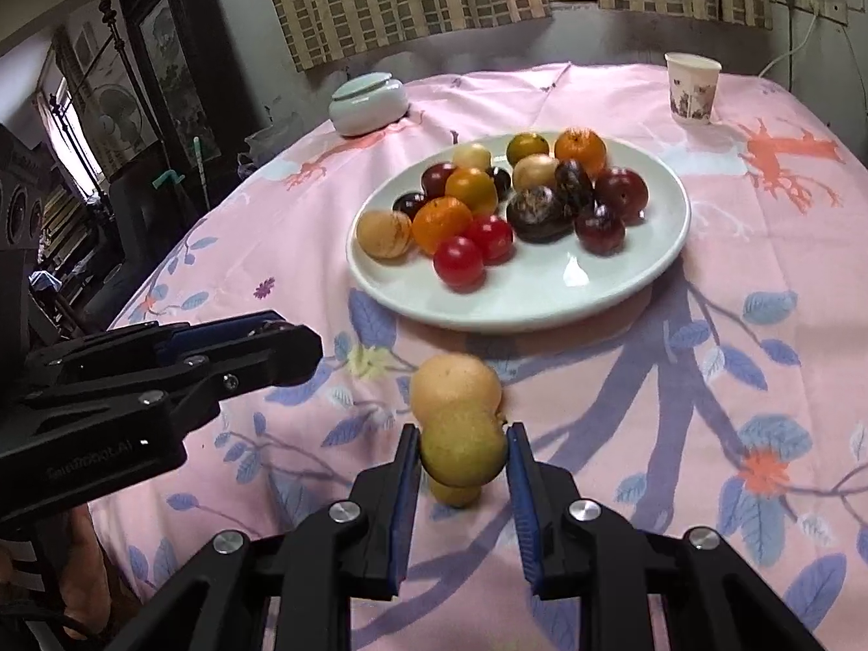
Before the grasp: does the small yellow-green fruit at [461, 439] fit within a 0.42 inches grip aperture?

no

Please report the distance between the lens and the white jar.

~21.7 inches

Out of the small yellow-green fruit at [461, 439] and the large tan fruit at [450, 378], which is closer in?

the small yellow-green fruit

